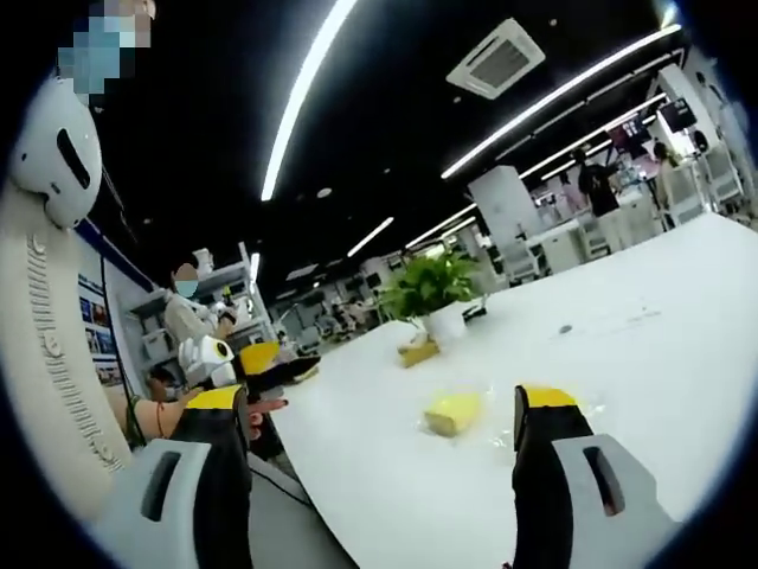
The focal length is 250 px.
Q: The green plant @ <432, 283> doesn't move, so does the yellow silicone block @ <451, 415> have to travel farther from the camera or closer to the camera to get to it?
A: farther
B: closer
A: A
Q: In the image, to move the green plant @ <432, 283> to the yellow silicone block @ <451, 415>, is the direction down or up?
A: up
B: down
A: B
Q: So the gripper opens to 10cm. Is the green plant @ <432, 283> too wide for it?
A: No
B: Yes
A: B
